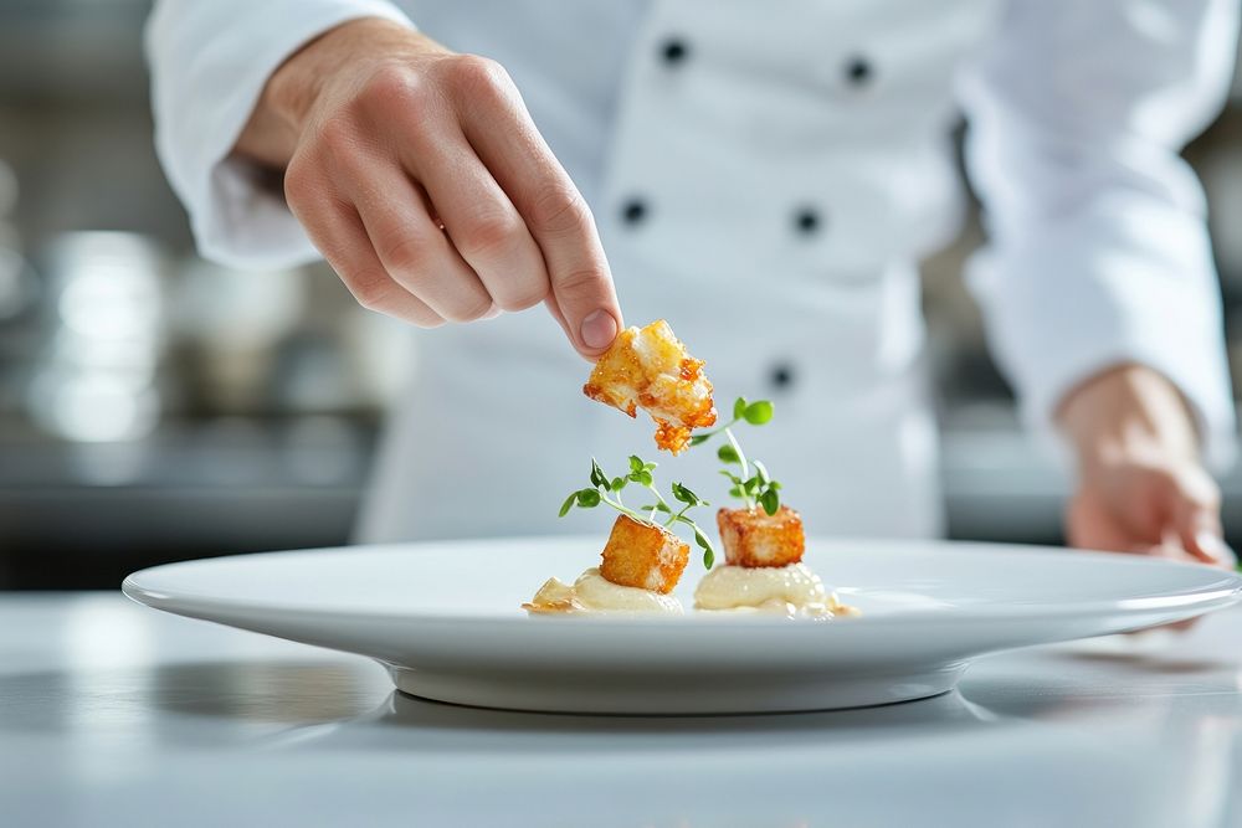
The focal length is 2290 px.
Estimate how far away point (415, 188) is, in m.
0.613
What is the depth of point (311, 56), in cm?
70.8
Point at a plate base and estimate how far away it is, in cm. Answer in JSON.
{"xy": [673, 692], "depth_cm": 56.4}
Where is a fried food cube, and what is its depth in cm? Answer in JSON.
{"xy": [655, 382], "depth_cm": 64.2}
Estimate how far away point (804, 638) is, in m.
0.520
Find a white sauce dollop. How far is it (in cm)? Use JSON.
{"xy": [600, 597], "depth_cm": 65.6}
